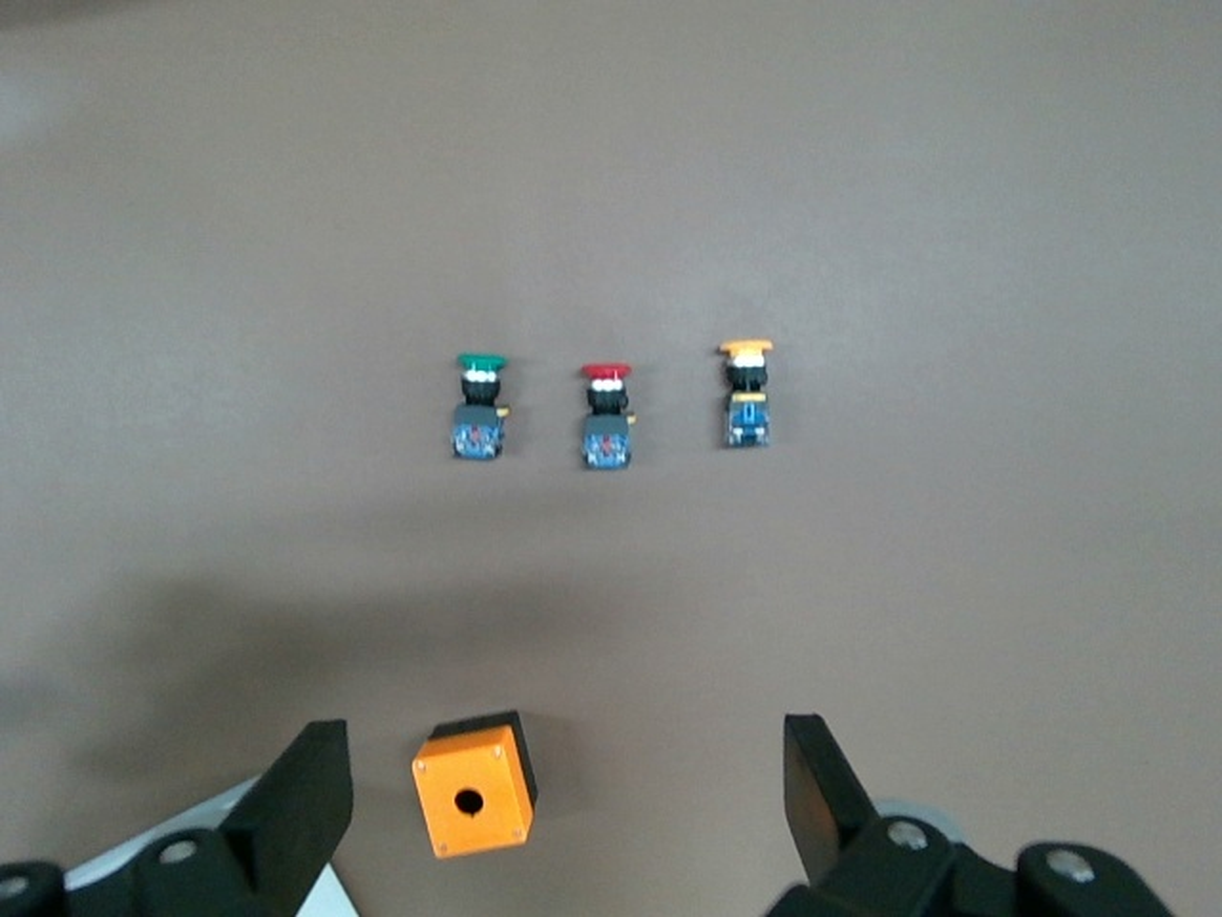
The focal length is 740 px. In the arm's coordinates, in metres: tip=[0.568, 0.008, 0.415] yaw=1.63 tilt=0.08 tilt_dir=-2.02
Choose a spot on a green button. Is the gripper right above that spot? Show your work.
Green button: pixel (480, 402)
Where the gripper would land: (635, 496)
Error right in the image ~ -0.117 m
Error up in the image ~ 0.076 m
Image right, in the arm's axes = (cos(yaw), sin(yaw)) = (cos(1.63), sin(1.63)) = (-0.059, 0.998)
Image up, in the arm's axes = (-sin(yaw), cos(yaw)) = (-0.998, -0.059)
Move = error right * image right + error up * image up = -0.117 * (-0.059, 0.998) + 0.076 * (-0.998, -0.059) = (-0.069, -0.121) m
Target = tip + move = (0.568, 0.008) + (-0.069, -0.121) = (0.499, -0.113) m
Length of the move = sqrt((-0.069)**2 + (-0.121)**2) = 0.139 m
Lined up (within 0.02 m)? 0.139 >= 0.02, so no
